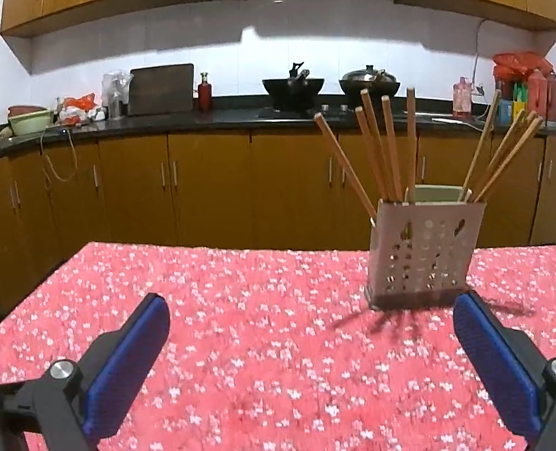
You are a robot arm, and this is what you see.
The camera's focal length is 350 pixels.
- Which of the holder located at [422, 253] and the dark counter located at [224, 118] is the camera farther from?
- The dark counter
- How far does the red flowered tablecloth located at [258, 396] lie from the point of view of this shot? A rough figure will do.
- 290 mm
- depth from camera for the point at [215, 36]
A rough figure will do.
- 1801 mm
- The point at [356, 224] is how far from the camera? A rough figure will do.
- 1599 mm
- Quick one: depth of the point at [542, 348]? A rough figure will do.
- 293 mm
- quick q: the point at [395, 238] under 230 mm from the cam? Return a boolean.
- False
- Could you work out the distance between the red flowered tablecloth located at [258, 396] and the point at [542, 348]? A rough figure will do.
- 319 mm
